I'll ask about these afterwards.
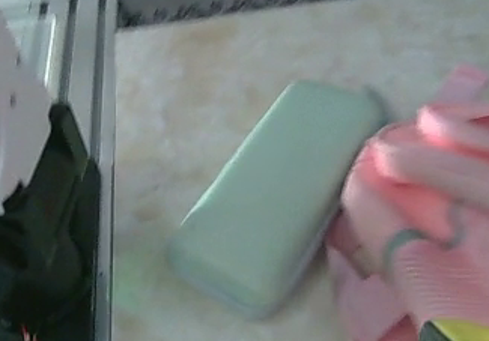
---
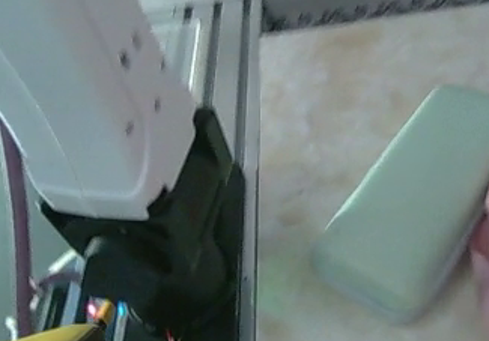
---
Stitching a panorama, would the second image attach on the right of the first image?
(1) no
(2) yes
(1)
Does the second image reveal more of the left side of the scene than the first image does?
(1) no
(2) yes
(2)
